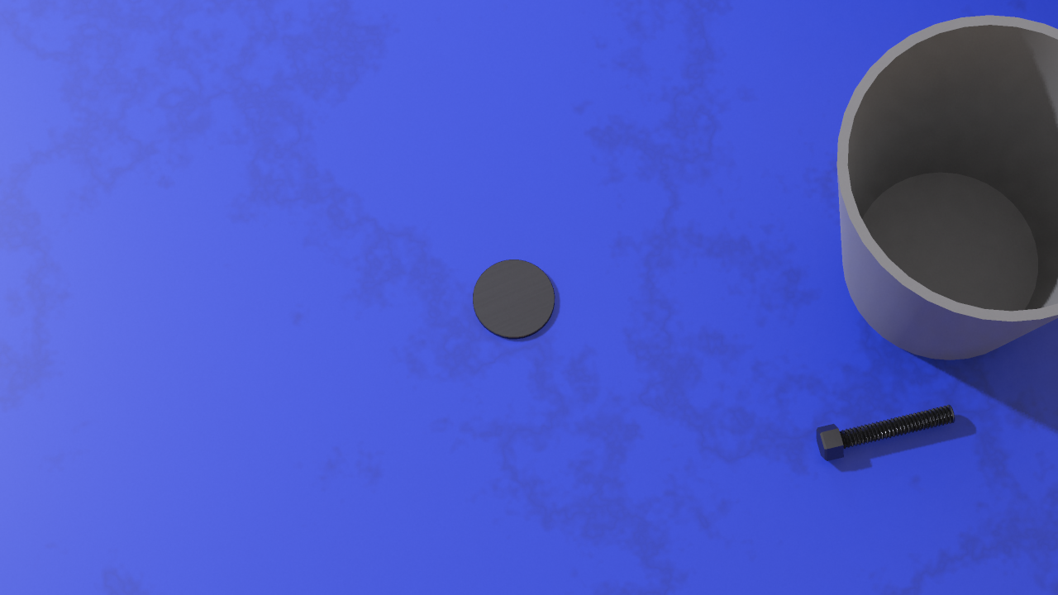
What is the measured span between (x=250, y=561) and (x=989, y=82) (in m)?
0.262

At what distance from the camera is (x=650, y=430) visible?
68.0 centimetres

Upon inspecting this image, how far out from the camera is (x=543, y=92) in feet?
2.342

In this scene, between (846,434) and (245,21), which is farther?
(245,21)

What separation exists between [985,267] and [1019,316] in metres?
0.092

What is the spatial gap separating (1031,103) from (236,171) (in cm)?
24.7

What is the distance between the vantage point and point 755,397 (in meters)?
0.684

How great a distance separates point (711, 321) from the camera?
0.691 meters

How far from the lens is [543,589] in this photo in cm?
66.5

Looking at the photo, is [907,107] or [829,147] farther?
[829,147]

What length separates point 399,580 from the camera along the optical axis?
0.666m

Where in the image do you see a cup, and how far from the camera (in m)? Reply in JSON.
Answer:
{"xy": [954, 187], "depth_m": 0.701}

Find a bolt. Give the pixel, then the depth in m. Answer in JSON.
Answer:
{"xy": [894, 426], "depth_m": 0.674}

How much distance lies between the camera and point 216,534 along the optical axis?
67.0cm

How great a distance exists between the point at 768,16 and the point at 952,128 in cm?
7.9

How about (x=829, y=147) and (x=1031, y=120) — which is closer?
(x=1031, y=120)

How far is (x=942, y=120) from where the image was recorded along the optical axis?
67.3 cm

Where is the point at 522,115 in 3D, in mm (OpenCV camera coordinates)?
(-2, -58, 711)

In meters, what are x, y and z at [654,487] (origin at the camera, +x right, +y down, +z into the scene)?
(0.038, 0.058, 0.675)
